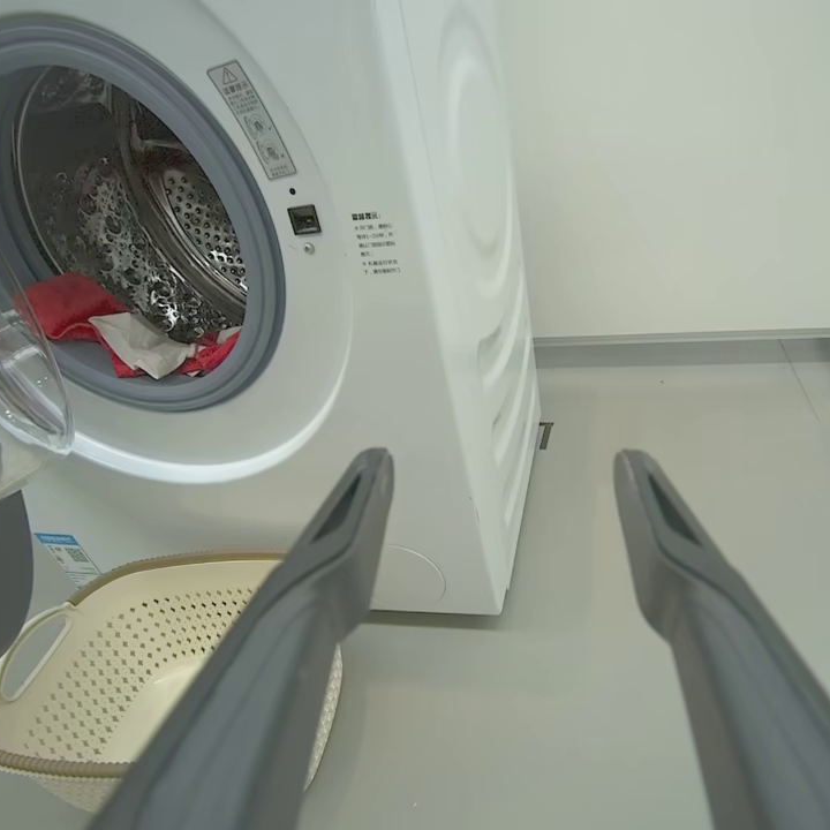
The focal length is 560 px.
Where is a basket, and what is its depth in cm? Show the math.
Position in the image: (62, 730)
Edge pixels: (20, 774), (178, 555)
Size in pixels = sqrt((178 - 20)**2 + (774 - 555)**2) = 270 px
Actual size ~ 22.5 cm
Depth = focal length * actual size / size in pixels = 560 * 22.5 / 270 = 46.7 cm
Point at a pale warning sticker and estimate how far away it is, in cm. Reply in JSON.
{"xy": [227, 76], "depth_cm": 36.2}
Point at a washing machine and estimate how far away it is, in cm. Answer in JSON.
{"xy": [293, 122], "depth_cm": 36.9}
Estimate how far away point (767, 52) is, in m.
0.70
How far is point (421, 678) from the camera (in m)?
0.57
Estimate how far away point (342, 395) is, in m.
0.47
